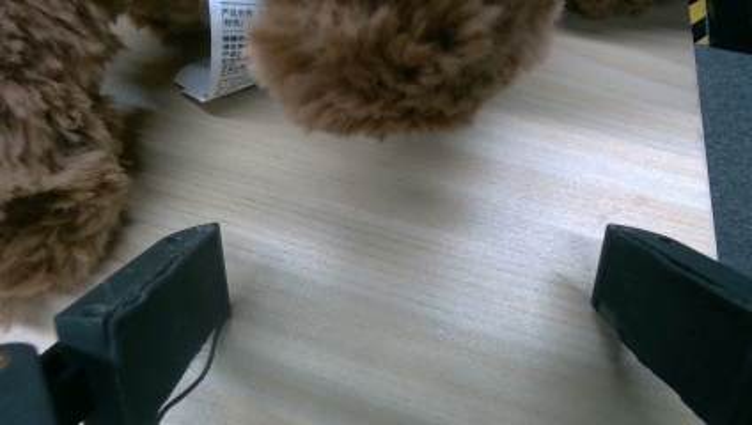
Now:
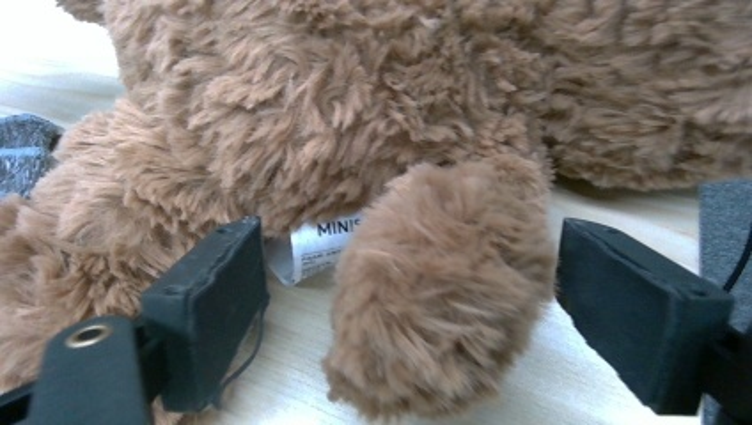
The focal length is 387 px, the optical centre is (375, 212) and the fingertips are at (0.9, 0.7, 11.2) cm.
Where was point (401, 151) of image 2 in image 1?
out of view
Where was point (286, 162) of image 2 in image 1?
out of view
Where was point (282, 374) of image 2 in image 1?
[203, 215]
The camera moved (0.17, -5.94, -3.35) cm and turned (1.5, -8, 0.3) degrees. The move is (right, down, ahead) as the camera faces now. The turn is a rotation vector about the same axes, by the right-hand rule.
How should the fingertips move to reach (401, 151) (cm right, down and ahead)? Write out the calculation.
Match in image 1: out of view, so can't triangulate
Depth ~ 12.5 cm
Right of the camera = (x - centre x) * depth / focal length = (401 - 375) * 12.5 / 387 = 0.8 cm
Down from the camera = (y - centre y) * depth / focal length = (151 - 212) * 12.5 / 387 = -2.0 cm
From the fingertips = (right, down, depth) - fingertips = (0.8, -2.0, 12.5) - (0.9, 0.7, 11.2) = (-0.1, -2.7, 1.3) cm
Between the fingers? no
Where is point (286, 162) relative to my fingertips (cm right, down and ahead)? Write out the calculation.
Match in image 1: out of view, so can't triangulate
Depth ~ 12.0 cm
Right of the camera = (x - centre x) * depth / focal length = (286 - 375) * 12.0 / 387 = -2.8 cm
Down from the camera = (y - centre y) * depth / focal length = (162 - 212) * 12.0 / 387 = -1.6 cm
From the fingertips = (right, down, depth) - fingertips = (-2.8, -1.6, 12.0) - (0.9, 0.7, 11.2) = (-3.7, -2.3, 0.8) cm
Between the fingers? no
